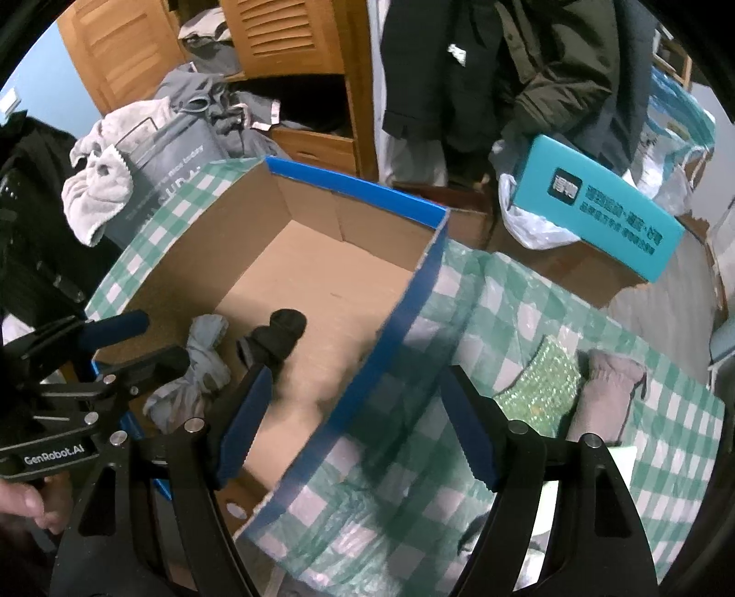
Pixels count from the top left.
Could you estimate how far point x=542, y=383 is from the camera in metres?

The camera is 0.229 m from point x=542, y=383.

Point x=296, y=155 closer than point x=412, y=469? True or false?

False.

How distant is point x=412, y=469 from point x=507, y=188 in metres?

They're about 0.451 m apart.

